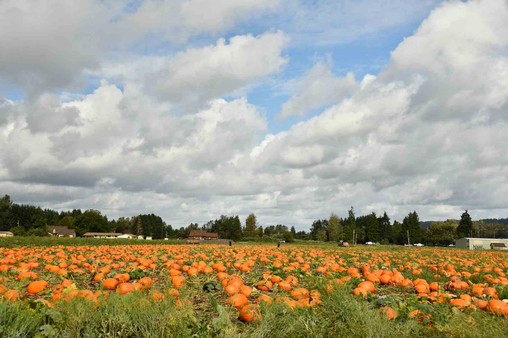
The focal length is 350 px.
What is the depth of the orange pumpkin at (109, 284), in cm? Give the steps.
Endpoints: (102, 283), (118, 283)
True size ≈ 35.9 cm
Size in pixels = 118 − 102 = 16 px
Depth = focal length × true size / size in pixels = 350 × 35.9 / 16 = 785.3 cm
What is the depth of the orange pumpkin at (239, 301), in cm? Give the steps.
Endpoints: (228, 304), (243, 294)
True size ≈ 32.3 cm
Size in pixels = √((243 − 228)² + (304 − 294)²) = 18 px
Depth = focal length × true size / size in pixels = 350 × 32.3 / 18 = 628.1 cm
